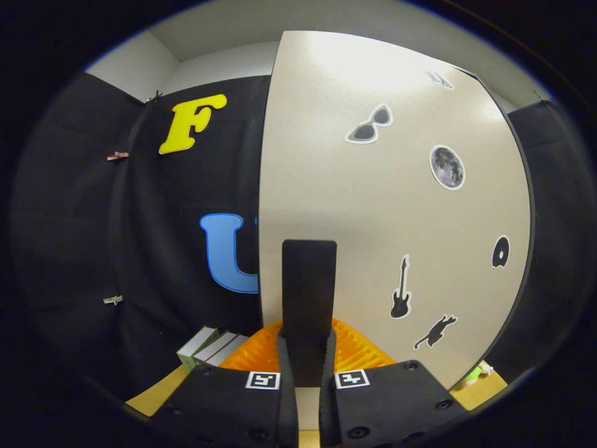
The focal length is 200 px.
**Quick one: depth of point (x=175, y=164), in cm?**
Approximately 56.7 cm

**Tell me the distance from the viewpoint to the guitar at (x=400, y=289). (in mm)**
Approximately 140 mm

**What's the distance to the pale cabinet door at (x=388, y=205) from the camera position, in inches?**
Approximately 5.5 in

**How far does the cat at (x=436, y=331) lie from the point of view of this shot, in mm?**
Approximately 136 mm

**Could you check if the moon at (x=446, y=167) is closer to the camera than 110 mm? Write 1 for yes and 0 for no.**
0

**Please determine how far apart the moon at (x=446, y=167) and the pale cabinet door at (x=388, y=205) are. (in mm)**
Approximately 73 mm

